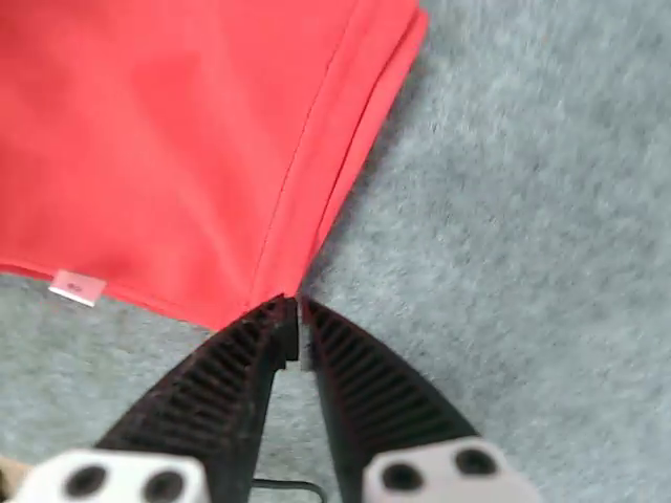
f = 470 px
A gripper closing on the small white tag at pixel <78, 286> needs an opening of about 0.4 inches.
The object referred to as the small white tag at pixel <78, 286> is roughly 0.8 inches long.
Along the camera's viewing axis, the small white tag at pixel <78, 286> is 7.8 inches out.
